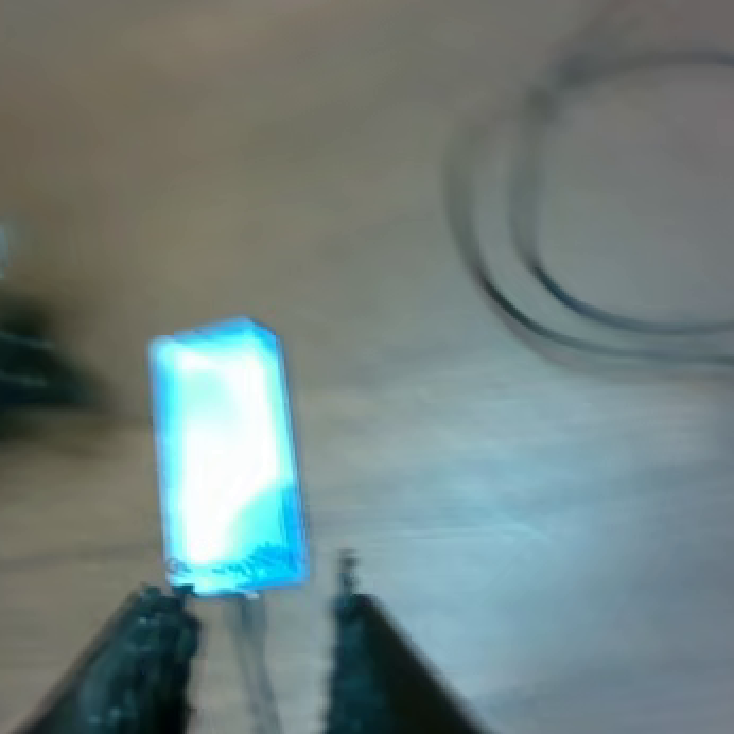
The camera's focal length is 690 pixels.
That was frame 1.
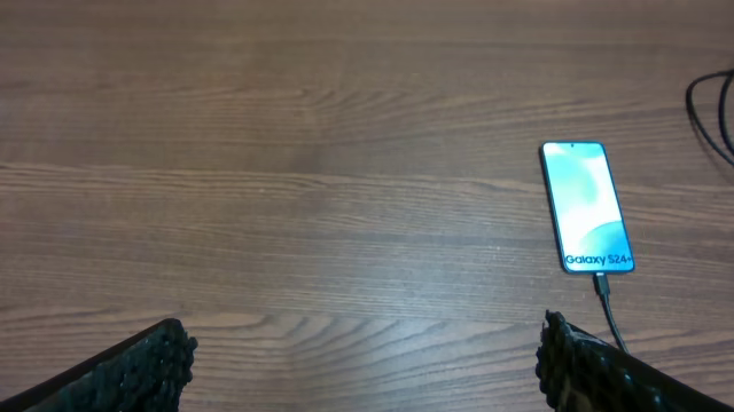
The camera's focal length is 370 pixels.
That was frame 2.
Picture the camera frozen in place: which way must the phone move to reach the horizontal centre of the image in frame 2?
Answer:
left
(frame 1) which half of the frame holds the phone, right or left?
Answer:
left
